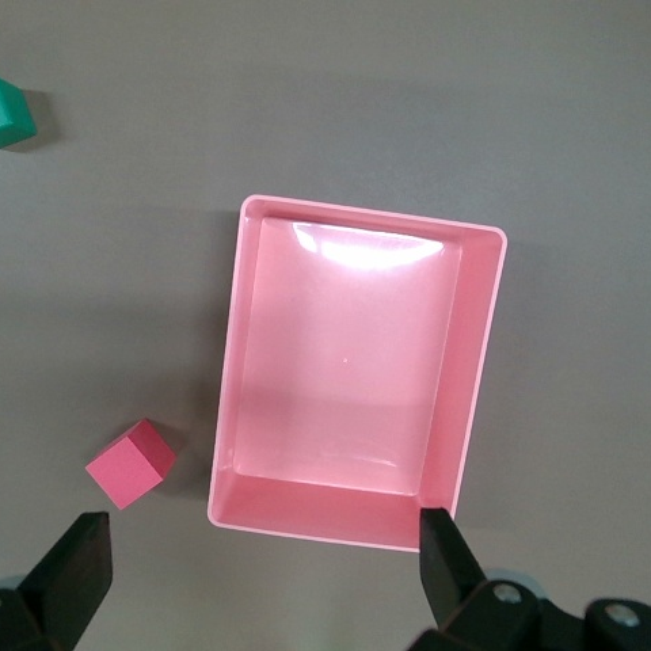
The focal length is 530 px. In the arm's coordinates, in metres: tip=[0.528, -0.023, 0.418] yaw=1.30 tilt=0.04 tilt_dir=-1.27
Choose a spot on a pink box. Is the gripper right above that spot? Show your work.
Pink box: pixel (136, 461)
Where the gripper would land: (300, 328)
Offset right in the image ≈ -0.172 m
Offset up in the image ≈ -0.132 m
Image right, in the arm's axes = (cos(yaw), sin(yaw)) = (cos(1.30), sin(1.30)) = (0.267, 0.964)
Image up, in the arm's axes = (-sin(yaw), cos(yaw)) = (-0.964, 0.267)
Move = offset right × image right + offset up × image up = -0.172 × (0.267, 0.964) + (-0.132) × (-0.964, 0.267) = (0.081, -0.201) m
New position = tip + move = (0.528, -0.023) + (0.081, -0.201) = (0.609, -0.224) m
Length of the move = √(0.081² + (-0.201)²) = 0.217 m
Lined up (within 0.02 m)? 0.217 ≥ 0.02, so no
